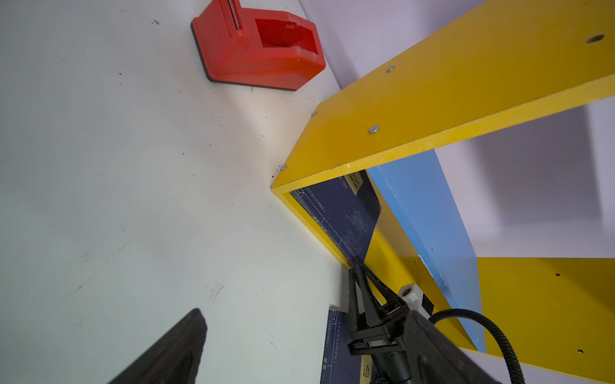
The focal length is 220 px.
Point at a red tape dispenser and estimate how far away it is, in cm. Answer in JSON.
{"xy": [259, 47], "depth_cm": 23.5}
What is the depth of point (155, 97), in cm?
20.9
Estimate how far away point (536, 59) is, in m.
0.14
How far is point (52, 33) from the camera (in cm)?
16.4
